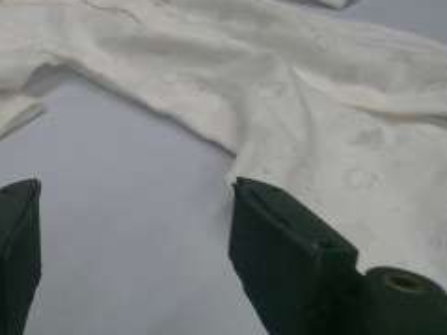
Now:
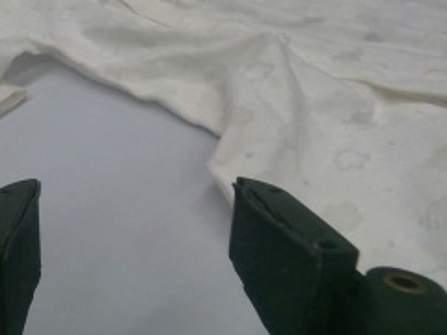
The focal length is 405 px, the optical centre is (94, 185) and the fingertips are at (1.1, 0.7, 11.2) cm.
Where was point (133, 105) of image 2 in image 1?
[149, 118]
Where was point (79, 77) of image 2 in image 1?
[96, 88]
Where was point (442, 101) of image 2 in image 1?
[441, 118]
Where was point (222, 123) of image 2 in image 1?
[236, 140]
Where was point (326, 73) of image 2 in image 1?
[330, 96]
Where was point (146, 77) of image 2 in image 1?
[162, 91]
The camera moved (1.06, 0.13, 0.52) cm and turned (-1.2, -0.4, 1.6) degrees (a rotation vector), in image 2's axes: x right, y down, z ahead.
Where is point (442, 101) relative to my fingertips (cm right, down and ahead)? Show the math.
Same point in image 1: (441, 118)
Lens distortion: too large to triangulate
Depth by eye ≈ 22.3 cm
Right of the camera ≈ 19.4 cm
Down from the camera ≈ -4.7 cm
From the fingertips = (right, down, depth) − fingertips = (19.4, -4.7, 22.3) − (1.1, 0.7, 11.2) = (18.3, -5.4, 11.1) cm
Would closing now pinch that exact spot? no
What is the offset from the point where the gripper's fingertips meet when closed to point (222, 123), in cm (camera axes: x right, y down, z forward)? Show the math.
Same point in image 1: (236, 140)
Lens distortion: small
With the camera's turn undone = (236, 140) rotated by (1.2, 0.4, -1.6) degrees = (238, 127)
Parallax in x = 238 − 222 = 16 px
Pixels from centre = 238 − 94 = 144 px
Depth = (focal length × move right − pixels from centre × move ahead) ÷ parallax = (405 × 1.06 − 144 × 0.52) ÷ 16 = (429.3 − 74.88) ÷ 16 = 354.42 ÷ 16 = 22.2 cm
Right of the camera = (x − centre x) × depth ÷ focal length = (222 − 94) × 22.2 ÷ 405 = 7.0 cm
Down from the camera = (y − centre y) × depth ÷ focal length = (123 − 185) × 22.2 ÷ 405 = -3.4 cm
From the fingertips = (right, down, depth) − fingertips = (7.0, -3.4, 22.2) − (1.1, 0.7, 11.2) = (5.9, -4.1, 11.0) cm
Would closing now pinch that exact spot? no
